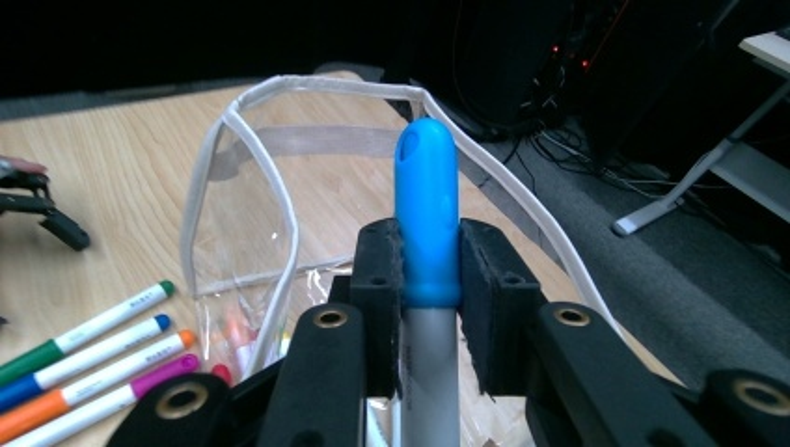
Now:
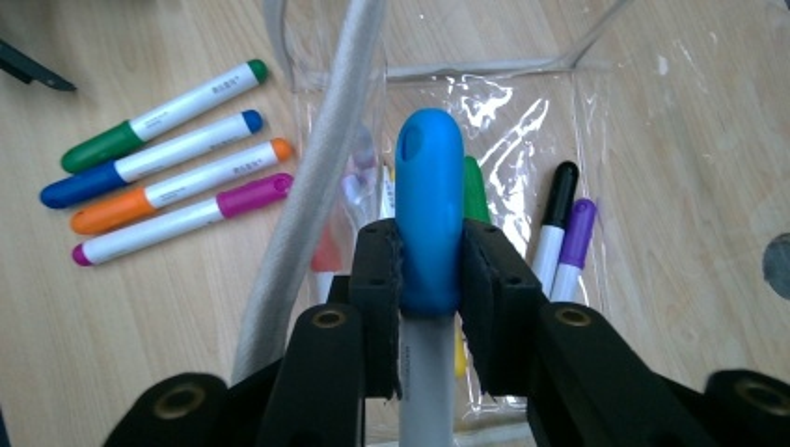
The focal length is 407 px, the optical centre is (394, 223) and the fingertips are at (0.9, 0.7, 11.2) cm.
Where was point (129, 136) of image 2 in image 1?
[51, 350]
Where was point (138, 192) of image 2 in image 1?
[55, 393]
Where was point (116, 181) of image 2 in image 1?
[33, 390]
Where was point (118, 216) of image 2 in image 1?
[31, 419]
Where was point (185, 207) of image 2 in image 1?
[99, 398]
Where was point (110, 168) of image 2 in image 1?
[29, 379]
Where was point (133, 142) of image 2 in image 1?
[54, 355]
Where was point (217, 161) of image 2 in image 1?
[130, 356]
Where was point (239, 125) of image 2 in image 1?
[152, 325]
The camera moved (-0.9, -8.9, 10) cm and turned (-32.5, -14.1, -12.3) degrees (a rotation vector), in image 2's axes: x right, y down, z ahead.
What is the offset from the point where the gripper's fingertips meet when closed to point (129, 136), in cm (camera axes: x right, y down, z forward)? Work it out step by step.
Match in image 1: (51, 350)
Lens distortion: small
Without the rotation = (51, 350) rotated by (32.5, 14.1, 12.3) degrees = (195, 54)
Disparity in y = 54 − 136 = -82 px
Pixels from centre = 54 − 223 = -169 px
Depth = (focal length × move down − pixels from centre × move ahead) ÷ disparity = (407 × (-8.9) − (-169) × 10) ÷ (-82) = (-3622.3 − (-1690)) ÷ (-82) = -1932.3 ÷ (-82) = 23.6 cm
Right of the camera ≈ -15.6 cm
Down from the camera ≈ -5.1 cm
Offset = (right, down, depth) − fingertips = (-15.6, -5.1, 23.6) − (0.9, 0.7, 11.2) = (-16.5, -5.8, 12.4) cm
Between the fingers? no
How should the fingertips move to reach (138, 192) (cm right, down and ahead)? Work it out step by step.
Match in image 1: (55, 393)
Lens distortion: small
Without the rotation = (55, 393) rotated by (32.5, 14.1, 12.3) degrees = (203, 93)
Disparity in y = 93 − 192 = -99 px
Pixels from centre = 93 − 223 = -130 px
Depth = (focal length × move down − pixels from centre × move ahead) ÷ disparity = (407 × (-8.9) − (-130) × 10) ÷ (-99) = (-3622.3 − (-1300)) ÷ (-99) = -2322.3 ÷ (-99) = 23.5 cm
Right of the camera ≈ -15.0 cm
Down from the camera ≈ -1.8 cm
Offset = (right, down, depth) − fingertips = (-15.0, -1.8, 23.5) − (0.9, 0.7, 11.2) = (-15.9, -2.5, 12.3) cm
Between the fingers? no
